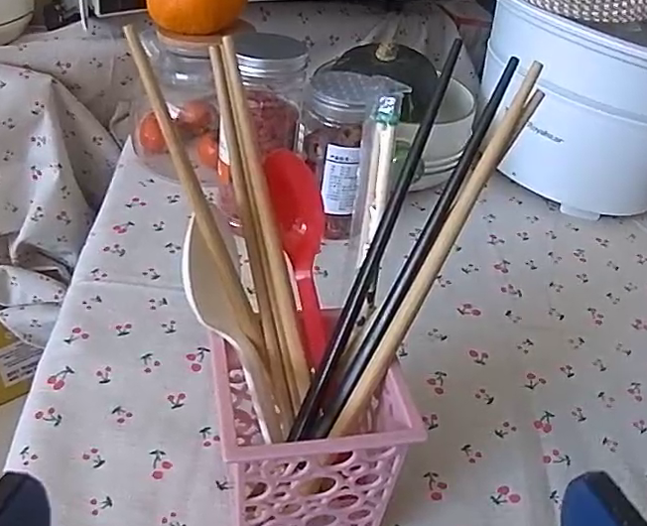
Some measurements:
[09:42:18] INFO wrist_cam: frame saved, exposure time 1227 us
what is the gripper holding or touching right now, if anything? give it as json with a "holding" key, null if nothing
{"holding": null}

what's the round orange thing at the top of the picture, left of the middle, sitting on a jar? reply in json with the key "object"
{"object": "an orange pumpkin or fruit"}

I want to know how far the cream spoon at (219, 299) is from the camera. Answer in a sentence.
In this image, the depth of the cream spoon at (219, 299) is roughly 24.4 centimetres.

Measure the pink perforated utensil basket at (315, 477) to the red spoon at (296, 228), straight line. Answer in a sentence.
The distance from the pink perforated utensil basket at (315, 477) to the red spoon at (296, 228) is 10.1 centimetres.

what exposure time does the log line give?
1227 us

Tell me the distance from the viewpoint to the point at (377, 136). Answer in a sentence.
In this image, the depth of the point at (377, 136) is roughly 25.5 centimetres.

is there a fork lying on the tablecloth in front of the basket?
no, there isn't

